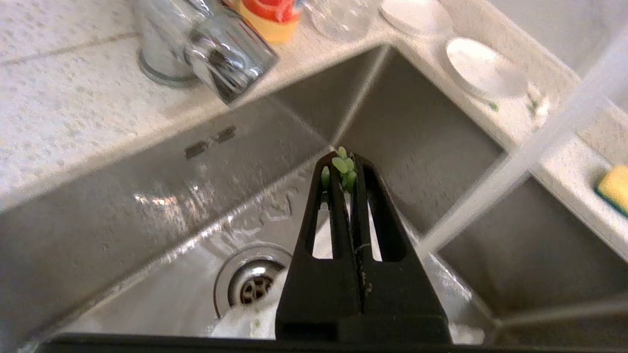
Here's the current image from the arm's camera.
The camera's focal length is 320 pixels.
Query: So how far away from us is the spot at (558, 96) in this picture? In m, please. Just the number.
Result: 0.437
